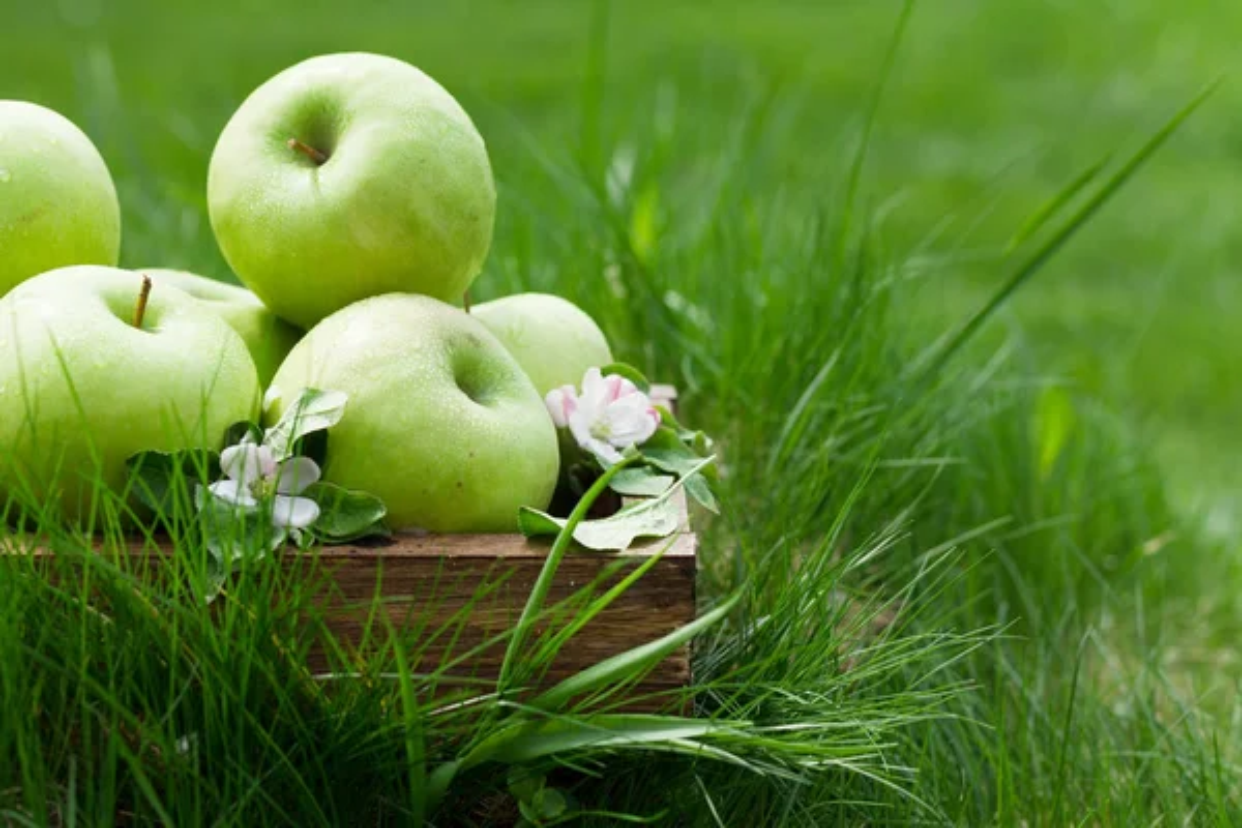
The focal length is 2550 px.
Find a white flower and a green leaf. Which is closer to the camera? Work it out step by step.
White flower: pixel (605, 415), depth ≈ 73.3 cm
Green leaf: pixel (628, 661), depth ≈ 61.7 cm
Depths: 61.7 < 73.3
Answer: green leaf
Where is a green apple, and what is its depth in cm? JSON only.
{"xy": [427, 415], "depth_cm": 67.5}
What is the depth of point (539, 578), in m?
0.640
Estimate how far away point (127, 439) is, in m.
0.663
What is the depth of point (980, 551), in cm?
94.3
